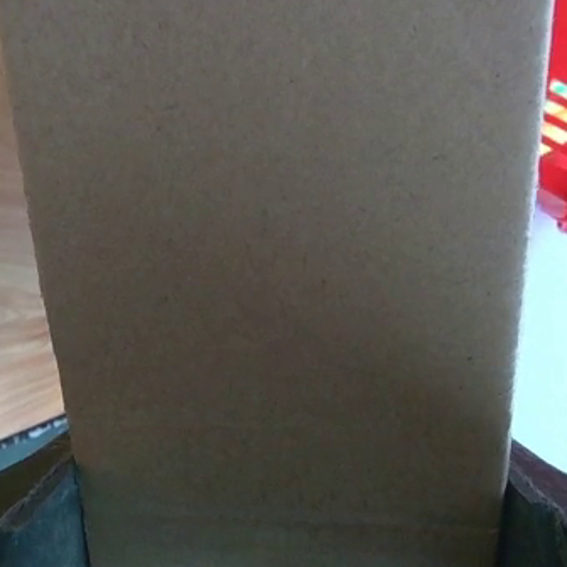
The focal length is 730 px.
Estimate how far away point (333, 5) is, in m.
0.07
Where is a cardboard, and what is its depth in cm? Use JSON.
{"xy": [277, 49], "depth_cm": 6.9}
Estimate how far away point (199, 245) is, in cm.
7.8
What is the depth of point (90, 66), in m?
0.07
